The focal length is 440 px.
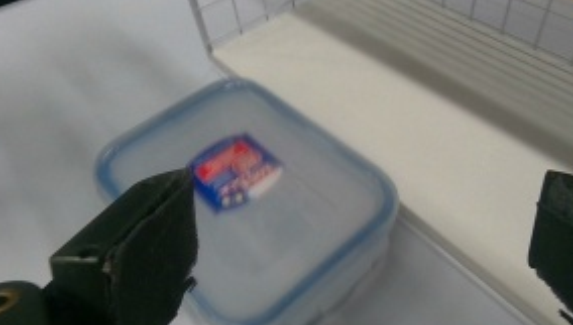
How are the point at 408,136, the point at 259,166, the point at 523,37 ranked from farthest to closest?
the point at 523,37
the point at 408,136
the point at 259,166

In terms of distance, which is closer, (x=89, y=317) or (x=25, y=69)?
(x=89, y=317)

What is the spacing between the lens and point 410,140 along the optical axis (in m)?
0.24

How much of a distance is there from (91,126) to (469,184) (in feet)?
0.80

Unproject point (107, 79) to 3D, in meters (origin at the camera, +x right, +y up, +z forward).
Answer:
(-0.134, 0.062, 0.343)

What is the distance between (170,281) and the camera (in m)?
0.08

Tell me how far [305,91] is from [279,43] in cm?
5.9

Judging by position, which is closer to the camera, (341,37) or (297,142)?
(297,142)

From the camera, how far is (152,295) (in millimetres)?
73

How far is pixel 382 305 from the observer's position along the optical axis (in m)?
0.20

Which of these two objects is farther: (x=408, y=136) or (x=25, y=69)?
(x=25, y=69)

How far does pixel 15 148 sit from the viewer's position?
0.997ft

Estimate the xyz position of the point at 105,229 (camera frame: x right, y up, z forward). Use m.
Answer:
(-0.027, -0.010, 0.069)

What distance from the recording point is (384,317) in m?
0.19

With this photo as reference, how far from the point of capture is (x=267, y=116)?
0.708 ft

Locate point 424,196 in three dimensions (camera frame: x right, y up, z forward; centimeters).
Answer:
(7.0, -1.7, 21.5)

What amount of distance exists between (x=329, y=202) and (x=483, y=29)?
0.20 metres

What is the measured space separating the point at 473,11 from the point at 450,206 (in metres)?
0.18

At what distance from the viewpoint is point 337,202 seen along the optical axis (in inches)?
6.95

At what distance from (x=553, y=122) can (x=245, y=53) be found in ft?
0.67

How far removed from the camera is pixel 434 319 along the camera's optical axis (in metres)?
0.19

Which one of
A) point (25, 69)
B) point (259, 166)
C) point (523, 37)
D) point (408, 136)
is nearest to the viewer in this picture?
point (259, 166)
